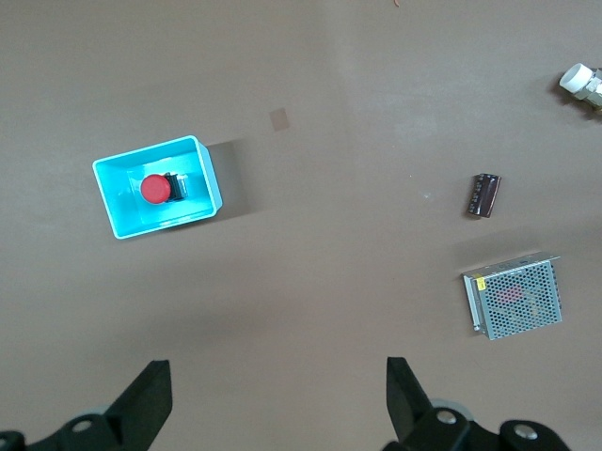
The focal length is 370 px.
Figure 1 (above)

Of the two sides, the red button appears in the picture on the left.
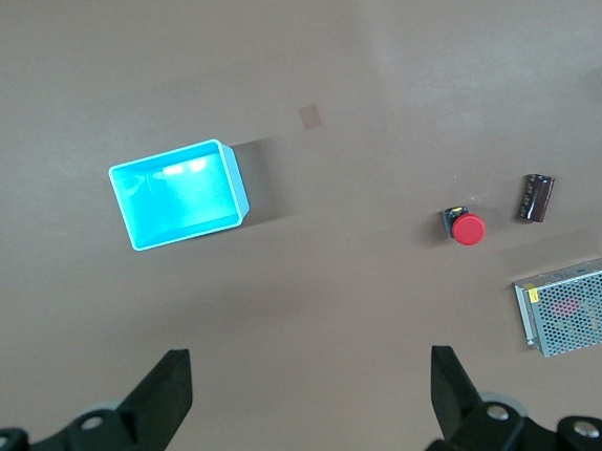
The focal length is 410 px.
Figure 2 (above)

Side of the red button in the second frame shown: right.
